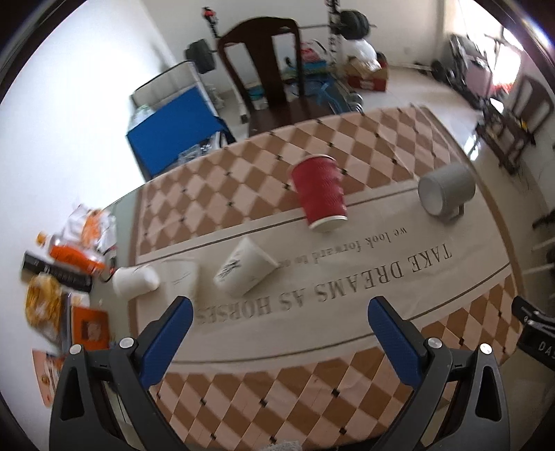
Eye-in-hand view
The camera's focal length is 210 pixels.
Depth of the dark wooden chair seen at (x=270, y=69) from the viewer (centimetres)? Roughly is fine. Relative to the camera, the dark wooden chair seen at (x=270, y=69) sits at a depth of 87 centimetres.
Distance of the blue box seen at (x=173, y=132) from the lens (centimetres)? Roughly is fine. Looking through the camera, the blue box seen at (x=173, y=132) is about 91 centimetres away.
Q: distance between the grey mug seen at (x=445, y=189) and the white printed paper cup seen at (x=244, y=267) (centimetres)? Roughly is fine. The white printed paper cup seen at (x=244, y=267) lies at a distance from the grey mug seen at (x=445, y=189) of about 37 centimetres.
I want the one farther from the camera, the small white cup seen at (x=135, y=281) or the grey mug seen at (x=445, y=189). Comparing how far the small white cup seen at (x=135, y=281) and the grey mug seen at (x=445, y=189) are from the camera, the farther is the small white cup.
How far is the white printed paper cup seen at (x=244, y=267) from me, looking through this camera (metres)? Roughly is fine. The camera sees the white printed paper cup seen at (x=244, y=267) at a depth of 0.32 metres.
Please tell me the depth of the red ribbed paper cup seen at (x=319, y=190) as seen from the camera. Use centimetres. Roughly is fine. The red ribbed paper cup seen at (x=319, y=190) sits 34 centimetres from the camera.
